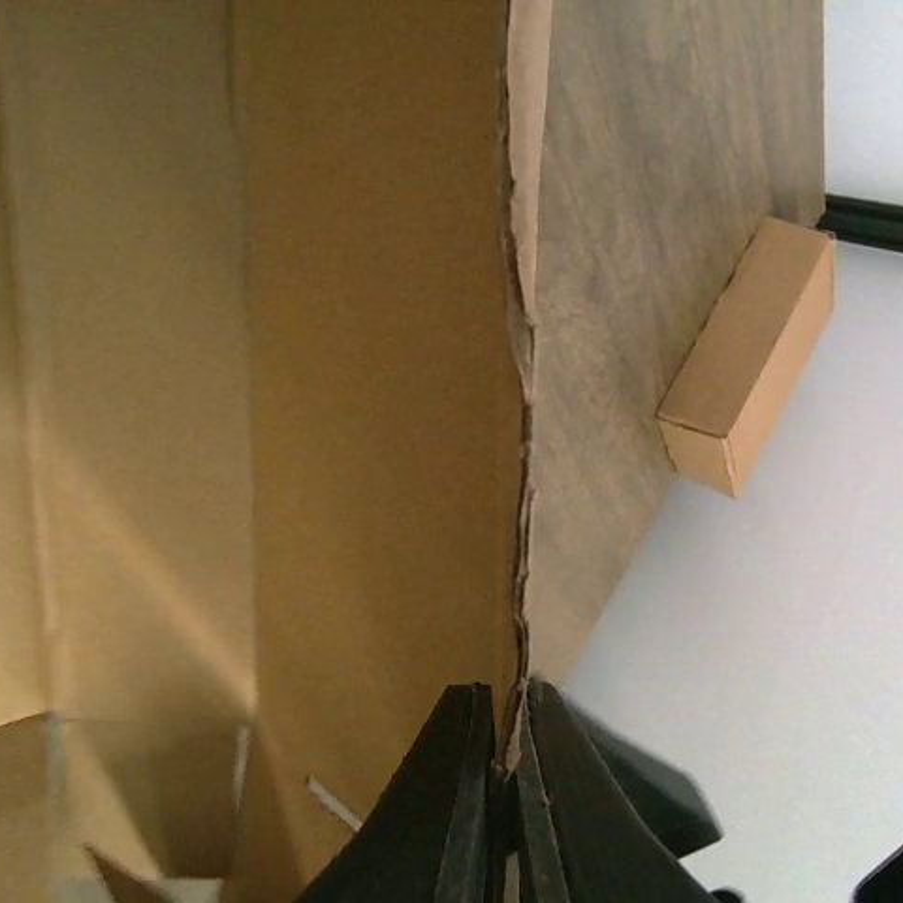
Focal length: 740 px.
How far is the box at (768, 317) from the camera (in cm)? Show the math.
Actual span ~ 19.7 cm
Edges: (687, 474), (813, 231)
Apparent span = sqrt((813 - 687)**2 + (474 - 231)**2) = 274 px
Distance from the camera = focal length * actual span / apparent span = 740 * 19.7 / 274 = 53.2 cm
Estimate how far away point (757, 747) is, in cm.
53.9
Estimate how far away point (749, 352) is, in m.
0.506
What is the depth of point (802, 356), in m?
0.564
